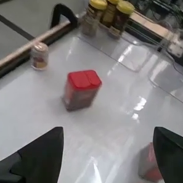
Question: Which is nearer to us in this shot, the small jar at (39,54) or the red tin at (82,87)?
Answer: The red tin.

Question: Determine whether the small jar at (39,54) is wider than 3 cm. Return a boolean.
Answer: True

